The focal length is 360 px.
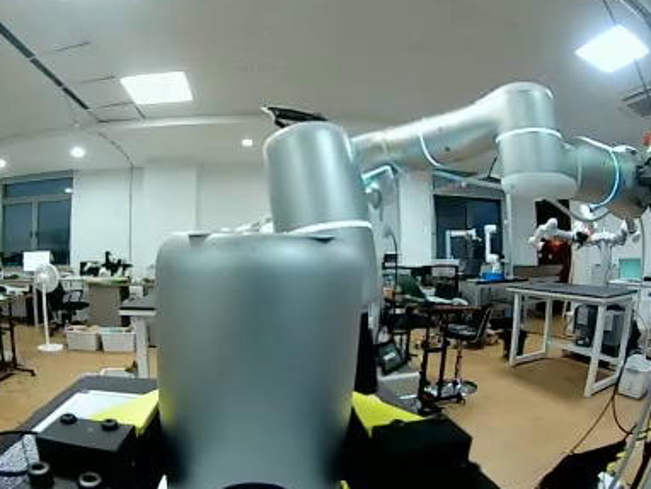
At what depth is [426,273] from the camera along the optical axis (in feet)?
15.231

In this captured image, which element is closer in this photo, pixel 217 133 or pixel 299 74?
pixel 299 74

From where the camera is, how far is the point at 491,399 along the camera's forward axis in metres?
2.340

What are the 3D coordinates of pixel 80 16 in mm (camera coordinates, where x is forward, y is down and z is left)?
(1568, -1529, 1463)

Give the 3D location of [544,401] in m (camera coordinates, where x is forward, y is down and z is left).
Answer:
(2.154, 1.106, -1.704)

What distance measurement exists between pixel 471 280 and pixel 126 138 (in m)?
4.526

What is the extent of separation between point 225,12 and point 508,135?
218.4 centimetres

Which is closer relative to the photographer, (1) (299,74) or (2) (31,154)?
(1) (299,74)

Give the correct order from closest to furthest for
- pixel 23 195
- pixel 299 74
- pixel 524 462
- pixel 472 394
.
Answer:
pixel 524 462, pixel 472 394, pixel 299 74, pixel 23 195

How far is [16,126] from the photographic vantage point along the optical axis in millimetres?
2822

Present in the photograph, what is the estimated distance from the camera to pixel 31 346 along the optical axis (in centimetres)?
293.8

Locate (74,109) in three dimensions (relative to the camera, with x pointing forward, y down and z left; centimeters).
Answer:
(288.0, -146.9, 251.6)

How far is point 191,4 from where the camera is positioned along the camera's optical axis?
179.5cm

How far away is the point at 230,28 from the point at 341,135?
2.375 m

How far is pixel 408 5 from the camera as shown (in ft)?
6.446

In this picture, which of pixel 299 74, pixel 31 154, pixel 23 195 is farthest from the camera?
pixel 23 195

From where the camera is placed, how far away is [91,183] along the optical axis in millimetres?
4694

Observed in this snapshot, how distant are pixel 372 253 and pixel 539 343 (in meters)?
4.402

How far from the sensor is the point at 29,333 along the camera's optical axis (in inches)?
134.84

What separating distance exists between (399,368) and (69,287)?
4.737 metres

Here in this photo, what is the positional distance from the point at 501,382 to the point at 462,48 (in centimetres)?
272.0

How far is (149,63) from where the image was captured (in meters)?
2.419

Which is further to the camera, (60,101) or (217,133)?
(217,133)
